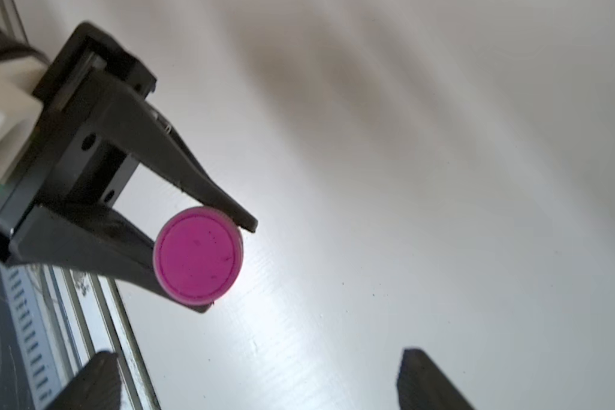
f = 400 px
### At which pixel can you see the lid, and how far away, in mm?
(198, 256), 159 mm

